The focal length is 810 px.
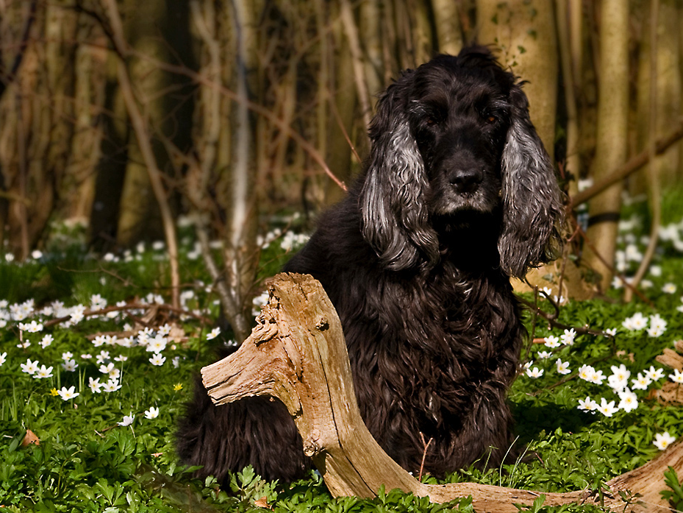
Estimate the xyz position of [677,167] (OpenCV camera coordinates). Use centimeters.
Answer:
(446, -118, 1073)

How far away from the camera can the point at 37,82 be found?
35.8 ft

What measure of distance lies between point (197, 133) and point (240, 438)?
34.8 ft

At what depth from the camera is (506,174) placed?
356 centimetres

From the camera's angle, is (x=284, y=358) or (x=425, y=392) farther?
(x=425, y=392)

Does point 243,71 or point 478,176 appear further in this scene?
point 243,71

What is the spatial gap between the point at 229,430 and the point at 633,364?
91.5 inches

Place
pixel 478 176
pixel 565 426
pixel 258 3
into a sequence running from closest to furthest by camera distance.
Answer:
1. pixel 478 176
2. pixel 565 426
3. pixel 258 3

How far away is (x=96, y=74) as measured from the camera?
11.5 meters

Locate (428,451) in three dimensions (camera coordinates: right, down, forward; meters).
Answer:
(0.39, 0.86, 3.58)

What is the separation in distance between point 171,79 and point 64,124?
165 cm

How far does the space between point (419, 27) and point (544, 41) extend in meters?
2.47

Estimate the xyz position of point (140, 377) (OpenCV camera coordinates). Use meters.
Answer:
(-1.11, 0.67, 4.44)

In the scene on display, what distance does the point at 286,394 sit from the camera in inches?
109

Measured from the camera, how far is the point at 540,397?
165 inches

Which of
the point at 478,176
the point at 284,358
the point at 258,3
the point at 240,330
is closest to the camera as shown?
the point at 284,358

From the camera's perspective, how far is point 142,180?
10718 mm

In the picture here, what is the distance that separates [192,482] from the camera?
10.8 ft

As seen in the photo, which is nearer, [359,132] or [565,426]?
[565,426]

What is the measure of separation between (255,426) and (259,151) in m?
8.29

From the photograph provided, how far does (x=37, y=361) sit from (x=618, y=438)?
3079mm

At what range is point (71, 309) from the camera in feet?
18.1

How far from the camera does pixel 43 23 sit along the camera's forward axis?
11401mm
